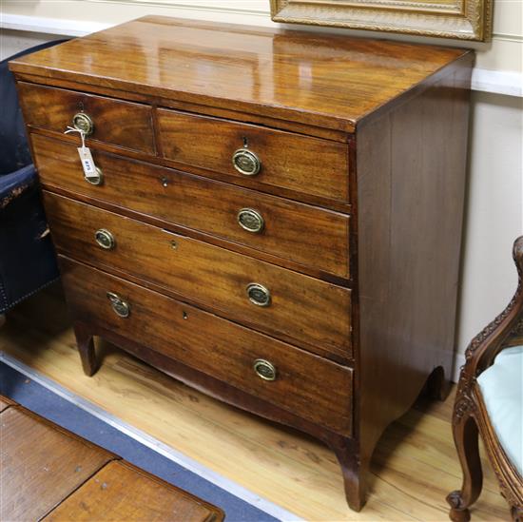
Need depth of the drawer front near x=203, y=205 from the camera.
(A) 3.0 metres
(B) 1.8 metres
A
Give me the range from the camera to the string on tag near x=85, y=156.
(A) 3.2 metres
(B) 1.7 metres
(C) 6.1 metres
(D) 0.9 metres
A
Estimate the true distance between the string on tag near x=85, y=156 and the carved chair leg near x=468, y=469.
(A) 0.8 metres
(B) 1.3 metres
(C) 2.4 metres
B
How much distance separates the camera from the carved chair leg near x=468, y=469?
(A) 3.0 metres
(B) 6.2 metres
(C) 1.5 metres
A
